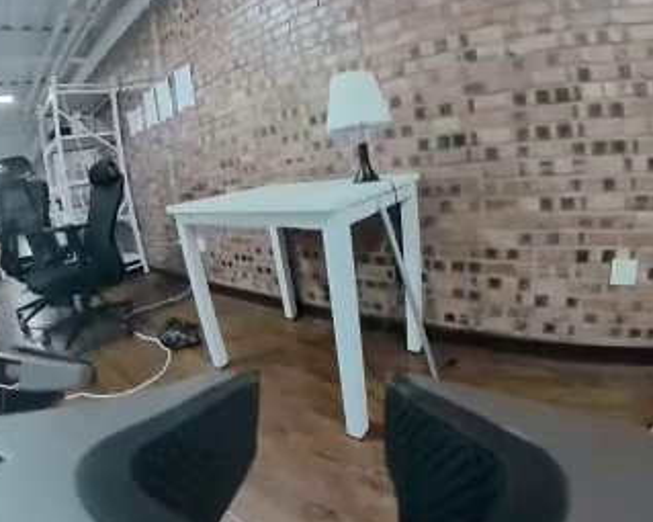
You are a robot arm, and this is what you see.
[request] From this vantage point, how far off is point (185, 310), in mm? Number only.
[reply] 1897
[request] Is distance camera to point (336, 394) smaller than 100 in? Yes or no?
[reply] yes
